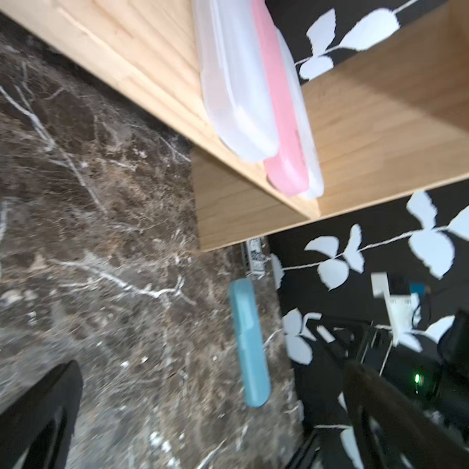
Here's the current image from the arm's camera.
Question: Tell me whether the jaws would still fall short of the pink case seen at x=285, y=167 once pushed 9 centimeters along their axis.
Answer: yes

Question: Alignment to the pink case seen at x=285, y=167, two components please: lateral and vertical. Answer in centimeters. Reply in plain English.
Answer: 5.6 centimeters right and 3.2 centimeters up.

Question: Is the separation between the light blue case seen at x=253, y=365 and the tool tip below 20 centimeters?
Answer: no

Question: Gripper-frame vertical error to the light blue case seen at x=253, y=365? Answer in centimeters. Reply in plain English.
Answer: You'd move 34.8 centimeters down.

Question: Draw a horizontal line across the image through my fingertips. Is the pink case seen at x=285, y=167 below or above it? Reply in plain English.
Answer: In the image, the pink case seen at x=285, y=167 is above the fingertips.

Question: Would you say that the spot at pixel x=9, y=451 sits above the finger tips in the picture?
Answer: No.

